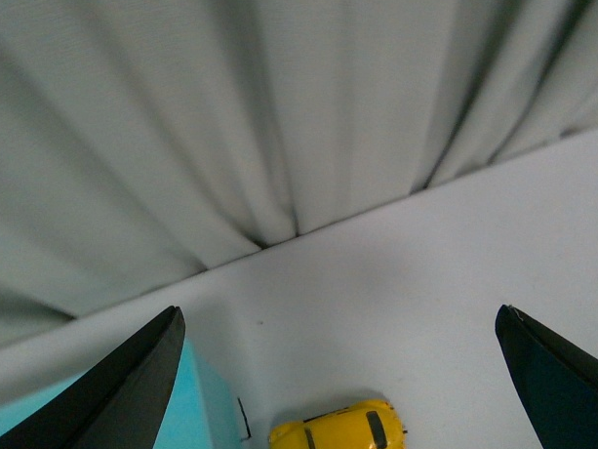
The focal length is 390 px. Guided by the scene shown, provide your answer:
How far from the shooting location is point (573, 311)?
1.153ft

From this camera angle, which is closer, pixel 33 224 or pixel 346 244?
pixel 33 224

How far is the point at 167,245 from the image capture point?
0.35m

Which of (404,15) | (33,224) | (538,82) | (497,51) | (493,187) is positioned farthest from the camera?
(493,187)

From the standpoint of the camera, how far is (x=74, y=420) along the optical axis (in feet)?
0.20

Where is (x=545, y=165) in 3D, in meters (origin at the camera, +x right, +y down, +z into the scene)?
(0.283, -0.068, 0.442)

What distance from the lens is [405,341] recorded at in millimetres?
354

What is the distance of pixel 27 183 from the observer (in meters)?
0.24

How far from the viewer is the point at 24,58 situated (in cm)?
17.0

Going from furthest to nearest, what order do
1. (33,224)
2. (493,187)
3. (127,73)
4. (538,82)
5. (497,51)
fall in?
(493,187), (538,82), (497,51), (33,224), (127,73)

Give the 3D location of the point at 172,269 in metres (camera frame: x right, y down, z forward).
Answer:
(-0.127, 0.046, 0.390)

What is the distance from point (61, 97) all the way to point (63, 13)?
0.04 m

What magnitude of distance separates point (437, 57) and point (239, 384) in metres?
0.31

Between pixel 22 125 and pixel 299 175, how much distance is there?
0.618ft

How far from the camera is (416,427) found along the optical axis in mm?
315

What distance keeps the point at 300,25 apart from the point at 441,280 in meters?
0.28

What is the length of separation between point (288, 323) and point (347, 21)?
0.870ft

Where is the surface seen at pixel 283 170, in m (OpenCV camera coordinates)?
(-0.013, -0.045, 0.325)

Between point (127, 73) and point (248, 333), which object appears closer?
point (127, 73)

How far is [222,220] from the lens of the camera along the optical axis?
1.084 ft

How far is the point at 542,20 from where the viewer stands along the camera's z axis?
27.7 cm

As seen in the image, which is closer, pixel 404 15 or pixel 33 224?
pixel 404 15

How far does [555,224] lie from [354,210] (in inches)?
8.18
